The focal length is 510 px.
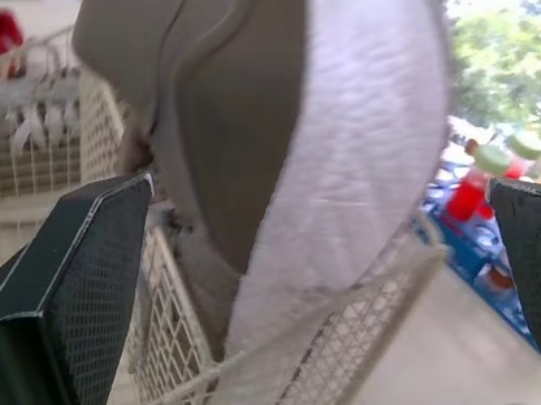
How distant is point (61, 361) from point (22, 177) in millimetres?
366

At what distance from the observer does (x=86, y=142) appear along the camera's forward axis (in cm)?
37.9

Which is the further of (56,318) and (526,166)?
(526,166)

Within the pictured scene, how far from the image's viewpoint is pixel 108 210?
0.080 metres

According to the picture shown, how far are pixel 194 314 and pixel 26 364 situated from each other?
0.427ft

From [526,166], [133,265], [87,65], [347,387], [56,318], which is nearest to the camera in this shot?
[56,318]

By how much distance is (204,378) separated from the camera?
0.186 metres

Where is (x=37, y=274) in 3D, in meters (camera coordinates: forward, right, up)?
(0.065, -0.029, -0.009)

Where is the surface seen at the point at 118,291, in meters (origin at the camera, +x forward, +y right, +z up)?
(0.085, -0.025, -0.014)

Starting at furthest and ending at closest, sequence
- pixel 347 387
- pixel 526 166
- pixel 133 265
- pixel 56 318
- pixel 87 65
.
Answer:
pixel 526 166 → pixel 347 387 → pixel 87 65 → pixel 133 265 → pixel 56 318

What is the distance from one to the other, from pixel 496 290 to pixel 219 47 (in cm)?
37.2

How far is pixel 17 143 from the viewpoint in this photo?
0.374 meters

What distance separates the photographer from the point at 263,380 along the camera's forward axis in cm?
20.3

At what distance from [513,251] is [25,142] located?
0.363 meters

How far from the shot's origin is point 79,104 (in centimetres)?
37.9

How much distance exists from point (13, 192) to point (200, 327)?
27.4 centimetres

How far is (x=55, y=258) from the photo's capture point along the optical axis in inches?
2.64

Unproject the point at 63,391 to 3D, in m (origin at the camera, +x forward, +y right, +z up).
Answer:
(0.067, -0.026, -0.024)

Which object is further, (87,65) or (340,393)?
(340,393)

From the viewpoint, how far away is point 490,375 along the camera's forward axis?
0.387 meters

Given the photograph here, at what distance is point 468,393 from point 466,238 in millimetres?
132

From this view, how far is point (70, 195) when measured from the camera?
0.268ft

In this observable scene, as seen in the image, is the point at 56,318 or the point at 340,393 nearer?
the point at 56,318
